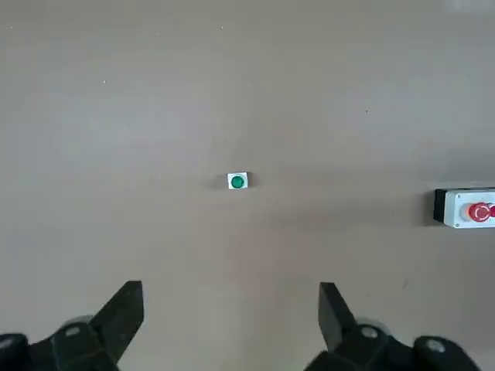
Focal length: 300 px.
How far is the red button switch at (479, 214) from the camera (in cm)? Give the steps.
Real size ≈ 3.8 cm
Endpoints: (479, 202), (479, 222)
Size in the image = 222 − 202 = 20 px
Distance from the camera = focal length × real size / size in the image = 300 × 3.8 / 20 = 57.0 cm
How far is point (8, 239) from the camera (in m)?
0.641
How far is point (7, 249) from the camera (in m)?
0.644
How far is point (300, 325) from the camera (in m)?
0.681
